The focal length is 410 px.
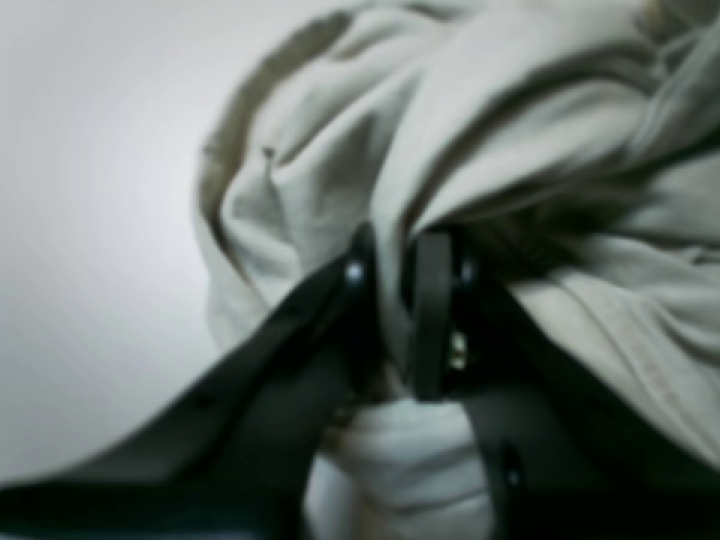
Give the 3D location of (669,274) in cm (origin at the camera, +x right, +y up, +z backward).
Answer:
(8.7, -0.1, -10.6)

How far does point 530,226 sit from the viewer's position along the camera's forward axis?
4.49 inches

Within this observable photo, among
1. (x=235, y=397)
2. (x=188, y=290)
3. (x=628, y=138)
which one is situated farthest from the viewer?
(x=188, y=290)

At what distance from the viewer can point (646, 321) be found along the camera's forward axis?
0.105 m

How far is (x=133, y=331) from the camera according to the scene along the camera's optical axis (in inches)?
5.26

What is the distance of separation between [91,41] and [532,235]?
6.92 inches

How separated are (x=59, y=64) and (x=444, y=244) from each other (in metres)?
0.161

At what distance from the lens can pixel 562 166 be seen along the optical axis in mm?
98

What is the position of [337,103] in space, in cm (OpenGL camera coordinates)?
(-0.6, 4.7, -11.6)

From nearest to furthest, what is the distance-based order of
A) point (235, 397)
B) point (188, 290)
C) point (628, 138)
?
1. point (235, 397)
2. point (628, 138)
3. point (188, 290)

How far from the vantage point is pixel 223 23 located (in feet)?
0.540

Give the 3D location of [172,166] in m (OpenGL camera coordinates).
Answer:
(-0.064, 0.036, -0.149)

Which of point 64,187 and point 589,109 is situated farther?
point 64,187

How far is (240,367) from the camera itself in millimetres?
69

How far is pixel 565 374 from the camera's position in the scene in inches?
2.50

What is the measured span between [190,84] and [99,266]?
0.073 metres

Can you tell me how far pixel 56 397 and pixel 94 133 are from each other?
8.9cm

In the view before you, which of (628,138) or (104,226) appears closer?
(628,138)

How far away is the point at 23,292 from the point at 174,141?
67 millimetres

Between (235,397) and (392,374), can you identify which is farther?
(392,374)

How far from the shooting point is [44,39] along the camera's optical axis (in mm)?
164

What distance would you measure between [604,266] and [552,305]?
20 millimetres

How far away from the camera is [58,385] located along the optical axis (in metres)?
0.130
